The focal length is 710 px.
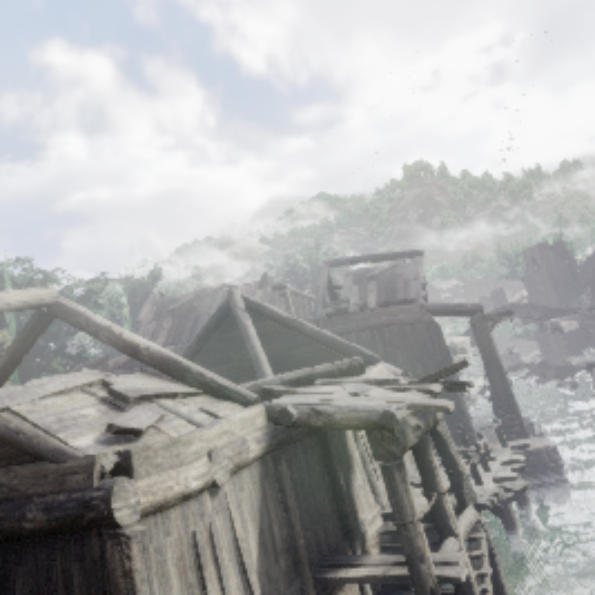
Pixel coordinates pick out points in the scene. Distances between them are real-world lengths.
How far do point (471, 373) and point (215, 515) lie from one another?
66.4 m

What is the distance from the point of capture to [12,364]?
631 inches

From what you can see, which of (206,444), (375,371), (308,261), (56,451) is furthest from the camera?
(308,261)

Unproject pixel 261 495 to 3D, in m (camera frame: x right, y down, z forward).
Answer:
(-0.69, 3.21, 13.36)

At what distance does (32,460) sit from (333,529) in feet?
24.0

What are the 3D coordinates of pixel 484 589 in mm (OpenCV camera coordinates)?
(3545, 5401, 16008)

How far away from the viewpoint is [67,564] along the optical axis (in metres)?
9.77

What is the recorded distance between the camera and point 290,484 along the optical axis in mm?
14219

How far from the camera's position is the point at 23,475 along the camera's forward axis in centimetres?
1017

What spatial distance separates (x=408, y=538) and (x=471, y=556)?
3.95 m

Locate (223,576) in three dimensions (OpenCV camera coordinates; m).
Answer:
(-1.15, 3.85, 11.50)

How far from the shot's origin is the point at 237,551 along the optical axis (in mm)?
12136

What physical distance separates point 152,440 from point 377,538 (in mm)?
8300

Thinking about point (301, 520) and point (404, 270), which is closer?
point (301, 520)

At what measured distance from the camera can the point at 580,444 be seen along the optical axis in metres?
34.7

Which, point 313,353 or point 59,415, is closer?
point 59,415

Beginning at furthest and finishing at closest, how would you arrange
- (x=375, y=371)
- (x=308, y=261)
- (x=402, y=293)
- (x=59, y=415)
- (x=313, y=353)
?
1. (x=308, y=261)
2. (x=402, y=293)
3. (x=313, y=353)
4. (x=375, y=371)
5. (x=59, y=415)

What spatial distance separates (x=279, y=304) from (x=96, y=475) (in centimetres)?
2581

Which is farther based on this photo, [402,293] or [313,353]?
[402,293]

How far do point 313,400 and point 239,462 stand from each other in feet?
8.00

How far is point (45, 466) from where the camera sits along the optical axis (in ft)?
33.0

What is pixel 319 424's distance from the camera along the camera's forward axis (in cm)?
1395

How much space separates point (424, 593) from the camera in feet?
43.4
